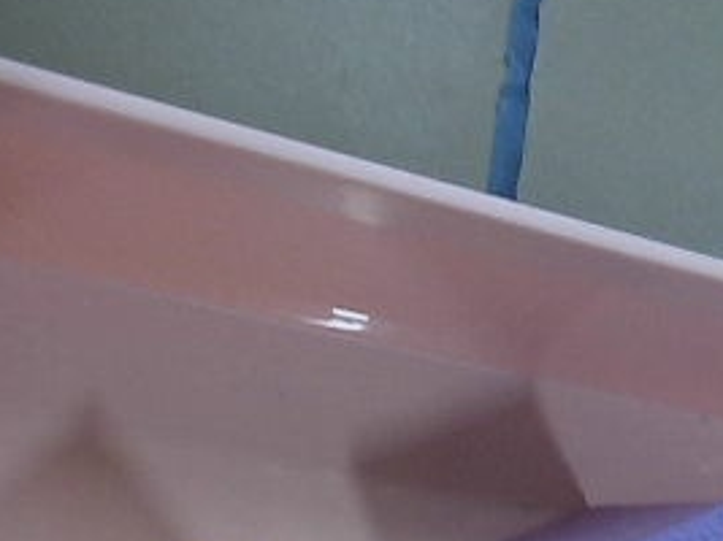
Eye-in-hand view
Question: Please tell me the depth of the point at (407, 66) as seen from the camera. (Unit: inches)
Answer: 14.4

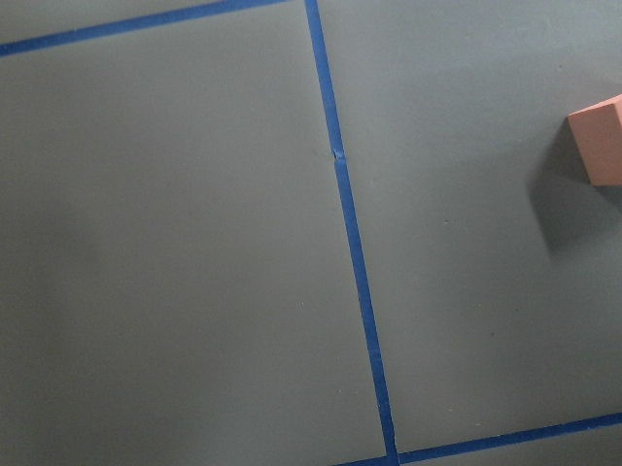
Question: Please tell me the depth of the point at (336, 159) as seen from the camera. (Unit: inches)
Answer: 14.4

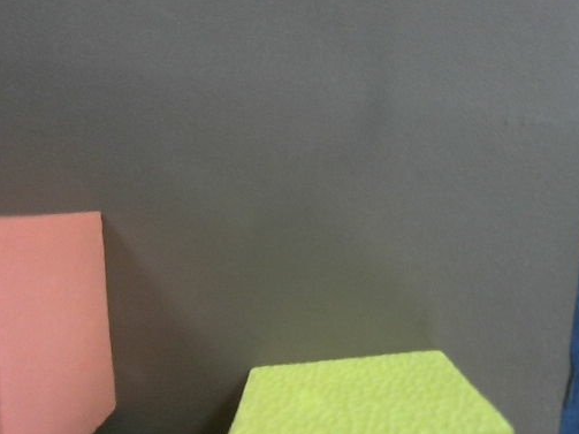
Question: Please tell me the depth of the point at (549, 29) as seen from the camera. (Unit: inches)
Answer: 6.5

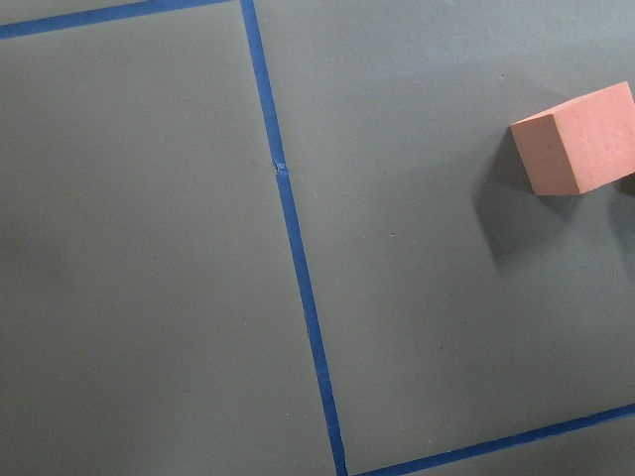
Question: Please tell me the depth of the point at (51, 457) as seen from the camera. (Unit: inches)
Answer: 14.0

